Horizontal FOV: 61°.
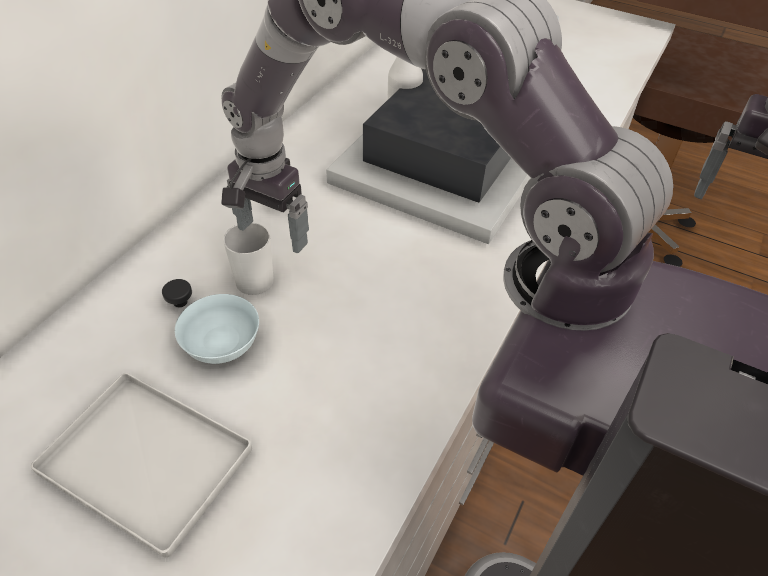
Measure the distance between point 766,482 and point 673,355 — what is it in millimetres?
89

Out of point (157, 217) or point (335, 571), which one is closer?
point (335, 571)

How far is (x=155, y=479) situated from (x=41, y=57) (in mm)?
597

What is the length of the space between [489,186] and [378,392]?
1.643 ft

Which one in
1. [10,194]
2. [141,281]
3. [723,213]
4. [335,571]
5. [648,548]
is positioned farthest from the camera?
[723,213]

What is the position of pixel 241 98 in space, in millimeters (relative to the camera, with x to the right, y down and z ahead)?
(-176, -234, 801)

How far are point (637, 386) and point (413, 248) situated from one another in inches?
32.46

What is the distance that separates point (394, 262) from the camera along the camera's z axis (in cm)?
117.9

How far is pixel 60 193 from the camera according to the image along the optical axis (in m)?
1.000

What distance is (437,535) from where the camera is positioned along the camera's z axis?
142.5 centimetres

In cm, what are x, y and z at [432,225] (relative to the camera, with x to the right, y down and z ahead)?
(9.4, -12.1, 125.0)

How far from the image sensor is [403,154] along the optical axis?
125.8cm

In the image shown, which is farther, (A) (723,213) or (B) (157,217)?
(A) (723,213)

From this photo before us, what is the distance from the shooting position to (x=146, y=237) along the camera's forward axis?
1208 millimetres

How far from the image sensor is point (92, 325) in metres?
1.064

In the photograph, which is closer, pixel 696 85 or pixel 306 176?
pixel 306 176

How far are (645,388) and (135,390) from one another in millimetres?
798

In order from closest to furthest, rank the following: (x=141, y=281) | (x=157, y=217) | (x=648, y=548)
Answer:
(x=648, y=548)
(x=141, y=281)
(x=157, y=217)

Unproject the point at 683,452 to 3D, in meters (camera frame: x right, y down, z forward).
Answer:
(0.169, 0.093, 0.364)

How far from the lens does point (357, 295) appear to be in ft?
3.684

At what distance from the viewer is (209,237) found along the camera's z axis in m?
1.212

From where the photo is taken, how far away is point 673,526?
0.413m

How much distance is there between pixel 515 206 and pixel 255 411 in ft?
2.168
